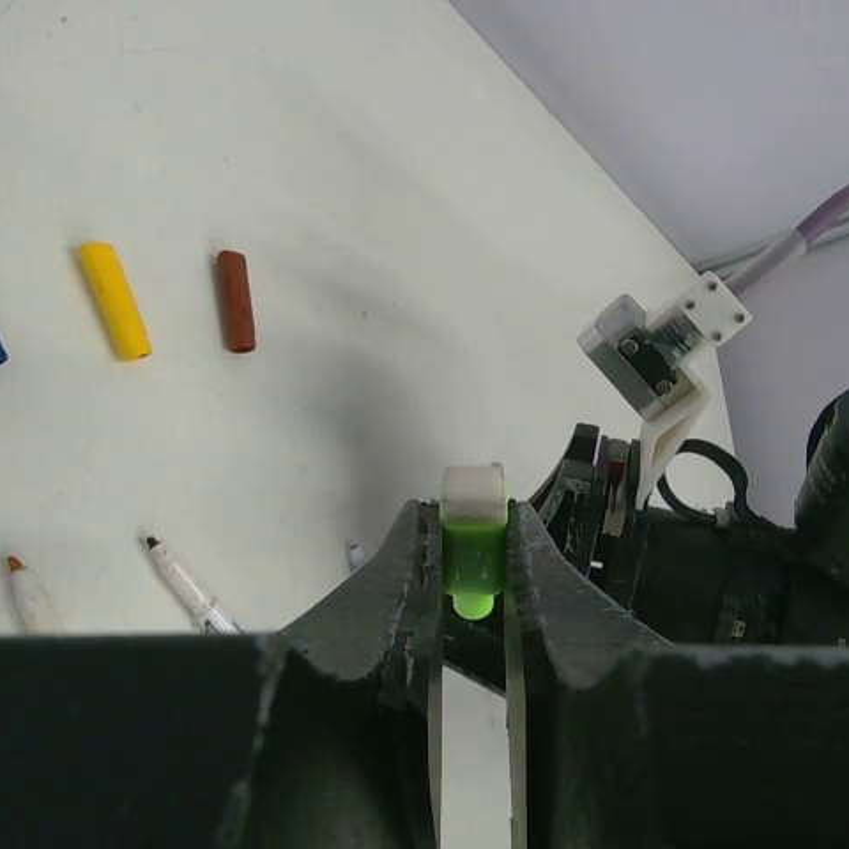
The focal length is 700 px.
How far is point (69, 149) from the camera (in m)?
0.252
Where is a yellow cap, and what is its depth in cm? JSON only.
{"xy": [110, 287], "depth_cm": 24.4}
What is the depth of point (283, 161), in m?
0.342
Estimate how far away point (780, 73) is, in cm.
65.0
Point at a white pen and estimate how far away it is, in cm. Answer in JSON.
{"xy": [204, 609], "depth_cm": 24.8}
